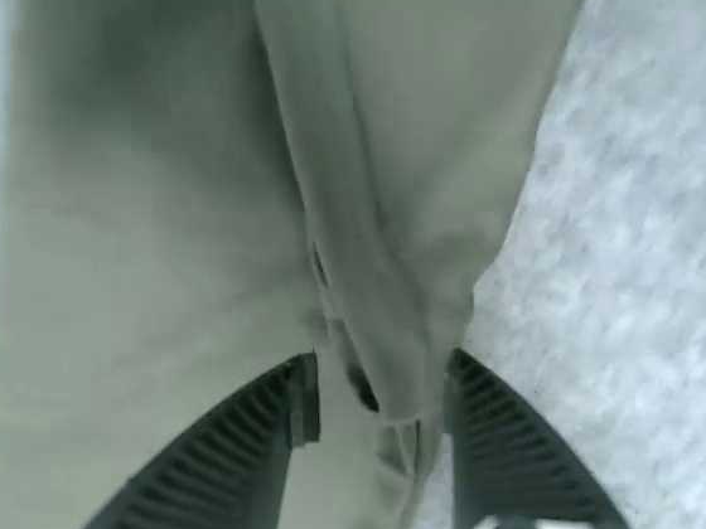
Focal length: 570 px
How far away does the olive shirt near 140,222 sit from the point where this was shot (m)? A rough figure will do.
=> I'd say 0.16 m.
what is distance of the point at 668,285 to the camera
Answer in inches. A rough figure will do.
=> Around 7 in.
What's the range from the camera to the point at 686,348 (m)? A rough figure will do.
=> Approximately 0.19 m.
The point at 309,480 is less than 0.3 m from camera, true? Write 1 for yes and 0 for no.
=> 1
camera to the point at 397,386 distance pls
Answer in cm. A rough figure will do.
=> The depth is 16 cm.
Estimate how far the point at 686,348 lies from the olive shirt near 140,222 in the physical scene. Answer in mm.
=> That's roughly 176 mm.
